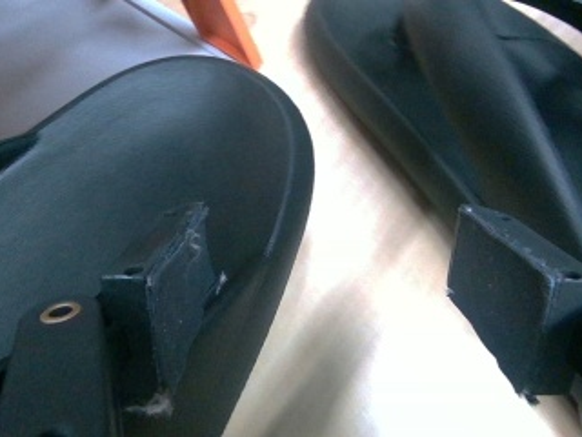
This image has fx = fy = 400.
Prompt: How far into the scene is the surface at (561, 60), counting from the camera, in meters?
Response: Approx. 0.187 m

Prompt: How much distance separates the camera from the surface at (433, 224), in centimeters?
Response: Approx. 16.3 cm

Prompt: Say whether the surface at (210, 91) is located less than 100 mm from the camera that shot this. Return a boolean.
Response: False

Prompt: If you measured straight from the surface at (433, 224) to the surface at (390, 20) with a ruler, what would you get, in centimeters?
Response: Approx. 11.3 cm

